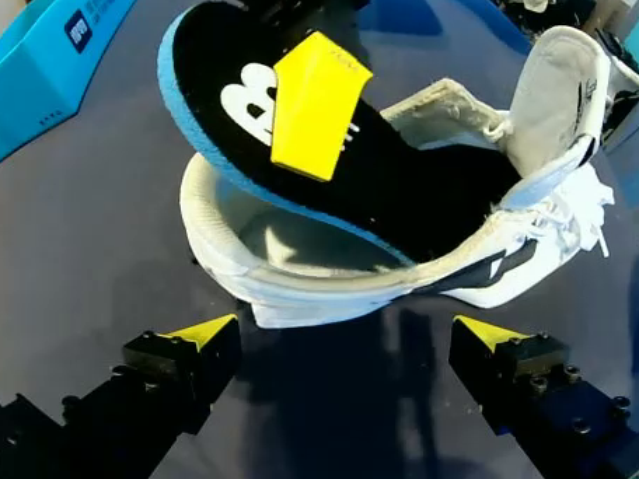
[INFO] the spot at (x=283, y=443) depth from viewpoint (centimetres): 16.8
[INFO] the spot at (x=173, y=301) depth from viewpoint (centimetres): 19.8
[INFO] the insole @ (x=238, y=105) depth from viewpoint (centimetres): 7.1
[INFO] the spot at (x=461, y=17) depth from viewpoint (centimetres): 29.2
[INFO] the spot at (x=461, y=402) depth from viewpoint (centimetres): 17.0
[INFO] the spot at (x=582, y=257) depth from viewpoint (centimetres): 19.2
